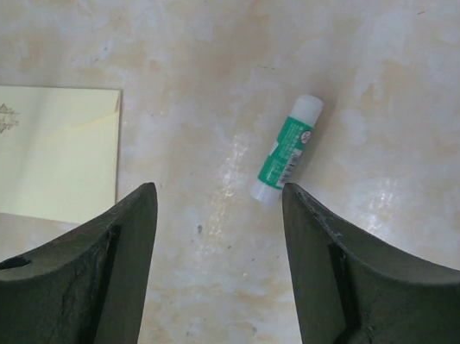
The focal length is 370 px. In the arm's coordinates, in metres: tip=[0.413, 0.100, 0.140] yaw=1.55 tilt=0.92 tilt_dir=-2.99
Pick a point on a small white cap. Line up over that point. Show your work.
Small white cap: pixel (263, 192)
Going straight down, the gripper lands at: (258, 174)
Offset right in the picture: about 0.004 m
Offset up in the picture: about -0.013 m
Picture right, in the arm's axes = (cos(yaw), sin(yaw)) = (cos(1.55), sin(1.55)) = (0.021, 1.000)
Picture up, in the arm's axes = (-sin(yaw), cos(yaw)) = (-1.000, 0.021)
Move = offset right * picture right + offset up * picture up = 0.004 * (0.021, 1.000) + (-0.013) * (-1.000, 0.021) = (0.013, 0.004) m
Target = tip + move = (0.413, 0.100) + (0.013, 0.004) = (0.426, 0.104) m
Length of the move = sqrt(0.013^2 + 0.004^2) = 0.014 m
Lined up already (within 0.02 m)? 0.014 < 0.02, so yes
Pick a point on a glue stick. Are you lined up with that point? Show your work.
Glue stick: pixel (294, 134)
Going straight down, the gripper lands at: (258, 174)
Offset right in the picture: about 0.025 m
Offset up in the picture: about 0.027 m
Picture right, in the arm's axes = (cos(yaw), sin(yaw)) = (cos(1.55), sin(1.55)) = (0.021, 1.000)
Picture up, in the arm's axes = (-sin(yaw), cos(yaw)) = (-1.000, 0.021)
Move = offset right * picture right + offset up * picture up = 0.025 * (0.021, 1.000) + 0.027 * (-1.000, 0.021) = (-0.026, 0.026) m
Target = tip + move = (0.413, 0.100) + (-0.026, 0.026) = (0.387, 0.126) m
Length of the move = sqrt((-0.026)^2 + 0.026^2) = 0.037 m
Lined up (within 0.02 m)? 0.037 >= 0.02, so no
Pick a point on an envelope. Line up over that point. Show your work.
Envelope: pixel (12, 146)
Going straight down, the gripper lands at: (258, 174)
Offset right in the picture: about -0.213 m
Offset up in the picture: about 0.020 m
Picture right, in the arm's axes = (cos(yaw), sin(yaw)) = (cos(1.55), sin(1.55)) = (0.021, 1.000)
Picture up, in the arm's axes = (-sin(yaw), cos(yaw)) = (-1.000, 0.021)
Move = offset right * picture right + offset up * picture up = -0.213 * (0.021, 1.000) + 0.020 * (-1.000, 0.021) = (-0.024, -0.213) m
Target = tip + move = (0.413, 0.100) + (-0.024, -0.213) = (0.389, -0.113) m
Length of the move = sqrt((-0.024)^2 + (-0.213)^2) = 0.214 m
Lined up already (within 0.02 m)? 0.214 >= 0.02, so no
